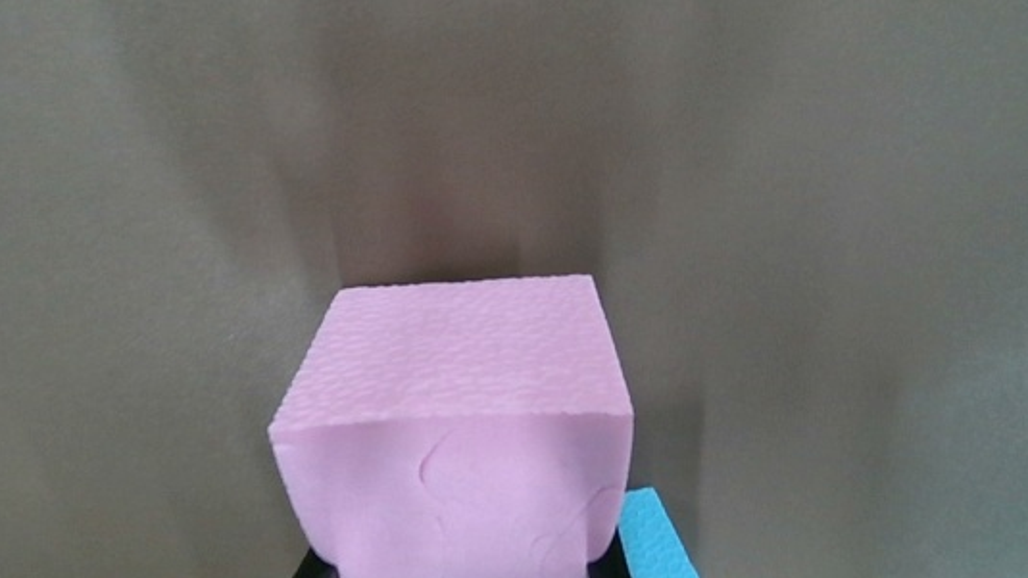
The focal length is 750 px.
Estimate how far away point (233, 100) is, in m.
0.157
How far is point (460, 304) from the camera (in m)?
0.154
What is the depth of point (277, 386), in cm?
18.7
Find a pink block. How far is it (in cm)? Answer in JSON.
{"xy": [452, 427], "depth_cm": 11.6}
